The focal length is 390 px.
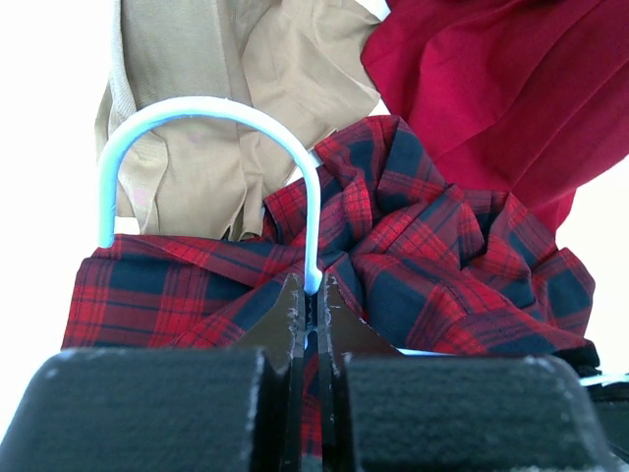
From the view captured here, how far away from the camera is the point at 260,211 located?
34.8cm

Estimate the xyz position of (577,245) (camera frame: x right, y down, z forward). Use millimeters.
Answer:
(288, 12, 425)

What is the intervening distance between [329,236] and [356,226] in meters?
0.03

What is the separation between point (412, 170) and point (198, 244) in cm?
21.3

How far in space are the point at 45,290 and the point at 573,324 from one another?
18.48 inches

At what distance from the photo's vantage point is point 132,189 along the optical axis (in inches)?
13.20

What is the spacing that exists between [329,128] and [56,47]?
0.27 m

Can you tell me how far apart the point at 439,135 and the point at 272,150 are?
166 mm

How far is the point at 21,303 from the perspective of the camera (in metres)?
0.32

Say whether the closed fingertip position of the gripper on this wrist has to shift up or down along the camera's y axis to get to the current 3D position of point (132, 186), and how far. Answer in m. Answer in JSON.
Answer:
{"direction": "up", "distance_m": 0.060}

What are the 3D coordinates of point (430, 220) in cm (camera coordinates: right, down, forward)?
(9.5, -1.2, 32.5)

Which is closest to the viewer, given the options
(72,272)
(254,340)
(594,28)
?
(254,340)

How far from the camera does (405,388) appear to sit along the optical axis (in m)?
0.03

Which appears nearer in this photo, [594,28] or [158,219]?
[594,28]

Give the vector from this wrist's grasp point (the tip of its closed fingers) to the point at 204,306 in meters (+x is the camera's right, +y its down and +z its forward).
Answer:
(-0.086, 0.038, 0.153)

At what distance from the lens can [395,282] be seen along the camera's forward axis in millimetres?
271

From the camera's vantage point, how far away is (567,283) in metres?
0.36

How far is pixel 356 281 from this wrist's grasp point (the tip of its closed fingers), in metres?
0.15

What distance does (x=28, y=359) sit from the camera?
1.008 ft

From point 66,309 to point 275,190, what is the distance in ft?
0.68

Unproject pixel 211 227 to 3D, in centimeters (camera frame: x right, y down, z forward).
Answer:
(-9.4, -0.7, 34.9)

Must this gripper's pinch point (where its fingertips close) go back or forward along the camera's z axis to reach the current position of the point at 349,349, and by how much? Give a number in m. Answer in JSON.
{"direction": "back", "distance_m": 0.068}

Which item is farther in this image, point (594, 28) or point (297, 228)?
point (297, 228)

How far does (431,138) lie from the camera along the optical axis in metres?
0.39

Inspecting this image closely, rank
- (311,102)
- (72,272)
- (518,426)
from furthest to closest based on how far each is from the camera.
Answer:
(311,102)
(72,272)
(518,426)

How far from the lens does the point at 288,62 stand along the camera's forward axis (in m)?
0.41

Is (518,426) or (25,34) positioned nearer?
(518,426)
